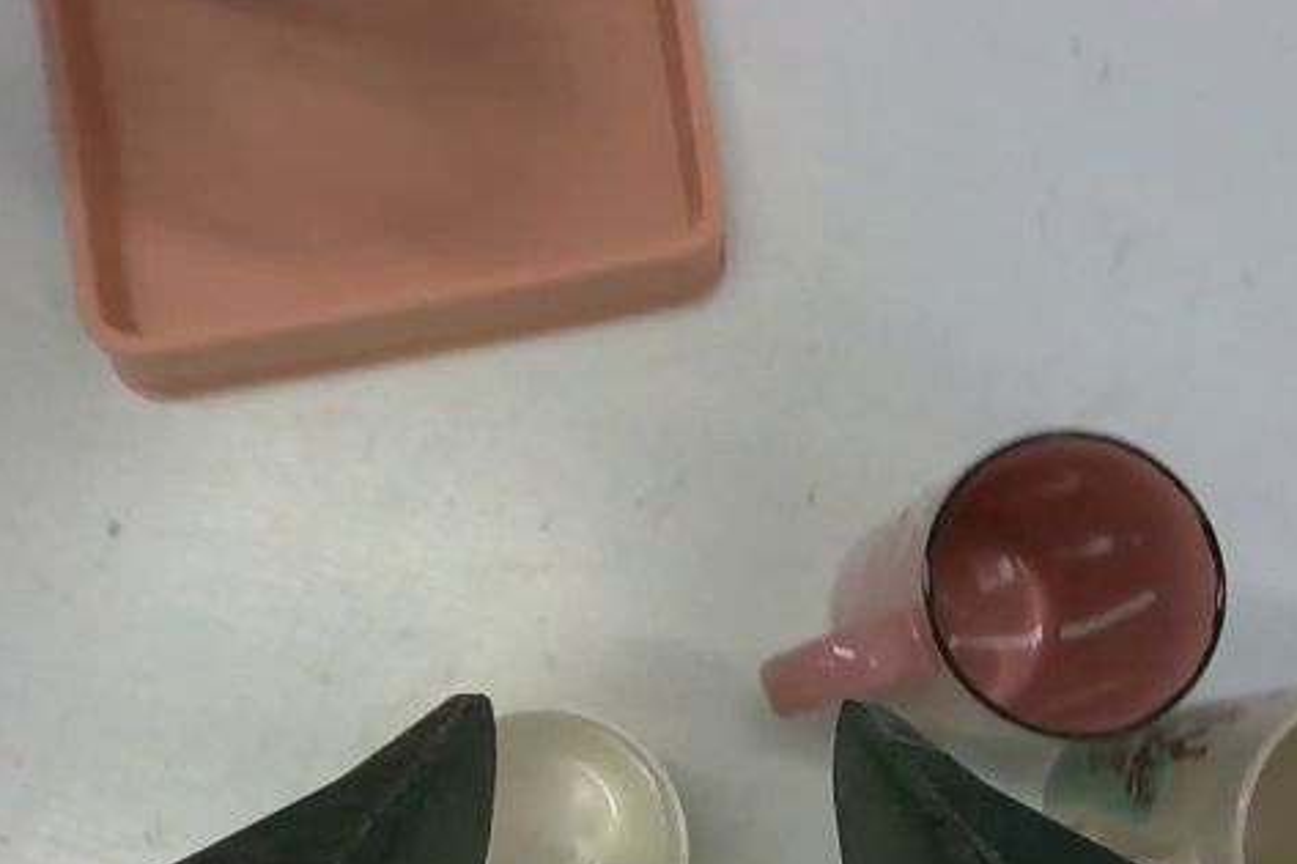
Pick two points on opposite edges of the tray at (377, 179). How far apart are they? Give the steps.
Physical size ≈ 22.5 cm
Opposite edges: (65, 170), (706, 77)
Apparent size = sqrt((706 - 65)^2 + (170 - 77)^2) = 648 px
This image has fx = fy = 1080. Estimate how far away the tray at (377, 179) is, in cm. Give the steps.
Distance from the camera = focal length * physical size / apparent size = 1080 * 22.5 / 648 = 37.5 cm
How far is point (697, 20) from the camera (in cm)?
39.3
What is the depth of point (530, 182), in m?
0.402
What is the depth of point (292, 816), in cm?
9.9
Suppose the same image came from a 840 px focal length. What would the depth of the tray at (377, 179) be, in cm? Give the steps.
Distance from the camera = focal length * physical size / apparent size = 840 * 22.5 / 648 = 29.2 cm
